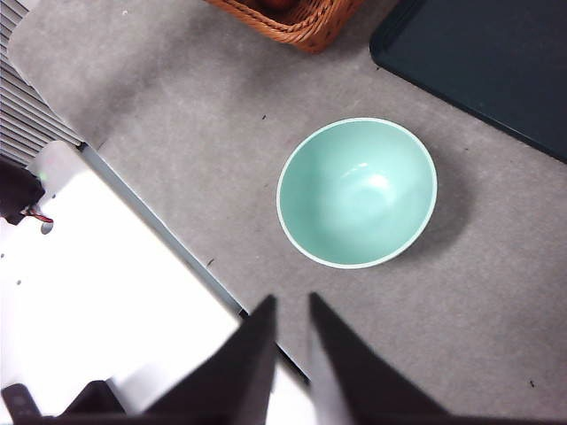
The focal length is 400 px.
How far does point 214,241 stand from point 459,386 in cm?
23.9

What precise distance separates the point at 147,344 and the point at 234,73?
0.980 ft

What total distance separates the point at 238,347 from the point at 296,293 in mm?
261

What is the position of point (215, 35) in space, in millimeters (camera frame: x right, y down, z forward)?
(-89, -209, 477)

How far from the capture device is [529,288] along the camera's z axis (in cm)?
28.7

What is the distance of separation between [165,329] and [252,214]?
0.446ft

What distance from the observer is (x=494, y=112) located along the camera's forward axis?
33.1 centimetres

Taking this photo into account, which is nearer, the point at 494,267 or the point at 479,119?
the point at 494,267

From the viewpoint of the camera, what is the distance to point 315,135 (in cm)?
32.2

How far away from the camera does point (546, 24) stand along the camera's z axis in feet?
1.114

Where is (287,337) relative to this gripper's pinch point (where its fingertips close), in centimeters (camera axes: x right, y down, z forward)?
(-0.4, 7.7, 21.2)

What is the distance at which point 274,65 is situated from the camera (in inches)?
16.99

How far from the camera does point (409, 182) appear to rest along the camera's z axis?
31.7 centimetres

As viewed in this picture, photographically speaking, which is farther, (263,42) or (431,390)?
(263,42)

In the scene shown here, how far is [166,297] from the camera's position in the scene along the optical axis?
38.8cm

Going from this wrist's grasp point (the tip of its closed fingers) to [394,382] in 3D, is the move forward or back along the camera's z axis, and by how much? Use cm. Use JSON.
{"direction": "back", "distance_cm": 4.9}

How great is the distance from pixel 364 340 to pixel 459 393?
0.241ft

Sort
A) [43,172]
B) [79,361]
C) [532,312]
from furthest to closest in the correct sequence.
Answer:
[43,172] → [79,361] → [532,312]

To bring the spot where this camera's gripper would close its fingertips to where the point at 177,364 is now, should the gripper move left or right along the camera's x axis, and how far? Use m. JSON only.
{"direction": "left", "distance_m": 0.103}

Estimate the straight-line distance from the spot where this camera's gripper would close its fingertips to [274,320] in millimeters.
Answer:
18

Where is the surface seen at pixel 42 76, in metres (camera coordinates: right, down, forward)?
(-0.352, -0.191, 0.568)

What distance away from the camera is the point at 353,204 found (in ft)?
1.155

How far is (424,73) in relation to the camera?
36.4 centimetres

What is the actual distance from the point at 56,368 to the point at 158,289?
0.444 ft

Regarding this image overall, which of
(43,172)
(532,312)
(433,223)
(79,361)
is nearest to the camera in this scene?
(532,312)

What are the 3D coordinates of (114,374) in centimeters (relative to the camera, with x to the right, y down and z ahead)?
(-16.7, 15.5, 38.1)

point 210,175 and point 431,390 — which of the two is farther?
point 210,175
